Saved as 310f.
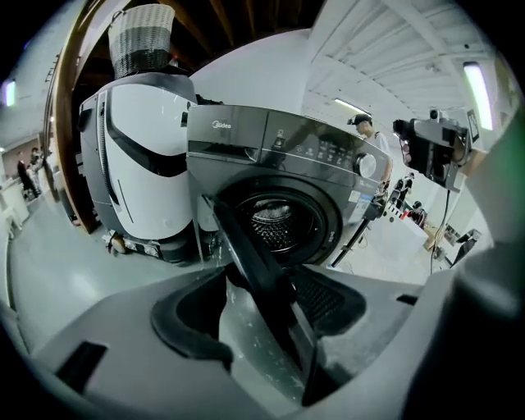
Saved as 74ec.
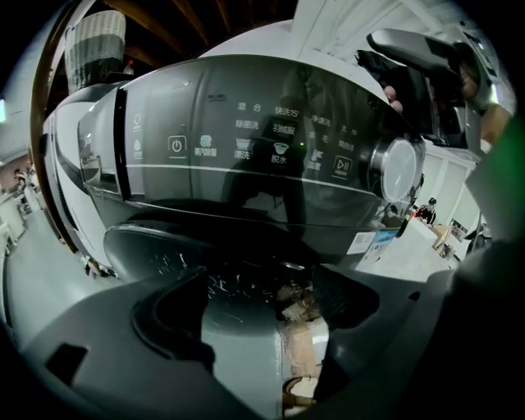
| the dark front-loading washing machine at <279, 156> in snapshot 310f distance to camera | 28.0 cm |
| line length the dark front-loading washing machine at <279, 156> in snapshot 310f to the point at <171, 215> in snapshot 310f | 61.5 cm |
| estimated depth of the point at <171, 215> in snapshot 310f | 57.1 cm |
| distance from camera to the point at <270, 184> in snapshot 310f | 31.6 cm |
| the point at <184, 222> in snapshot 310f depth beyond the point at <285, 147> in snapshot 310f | 40.5 cm |
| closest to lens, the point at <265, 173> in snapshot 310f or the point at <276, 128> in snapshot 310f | The point at <276, 128> in snapshot 310f |
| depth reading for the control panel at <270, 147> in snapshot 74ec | 8.6 cm |
